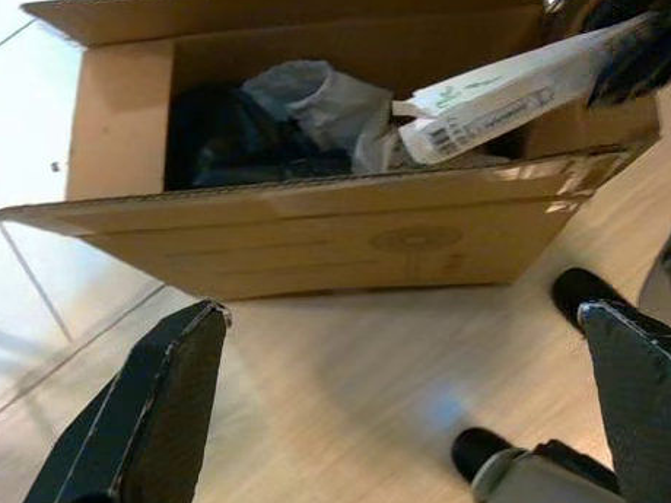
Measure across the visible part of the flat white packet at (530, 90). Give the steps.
Actual span ≈ 3.2 cm
Edge pixels: (517, 56), (540, 116)
Apparent span = √((540 − 517)² + (116 − 56)²) = 64 px
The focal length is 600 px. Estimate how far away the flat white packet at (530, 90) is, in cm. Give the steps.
Depth = focal length × actual span / apparent span = 600 × 3.2 / 64 = 30.0 cm
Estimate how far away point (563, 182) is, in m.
0.382
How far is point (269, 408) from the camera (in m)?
0.734
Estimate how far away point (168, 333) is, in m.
0.090
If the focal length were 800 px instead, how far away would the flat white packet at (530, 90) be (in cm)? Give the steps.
Depth = focal length × actual span / apparent span = 800 × 3.2 / 64 = 40.0 cm
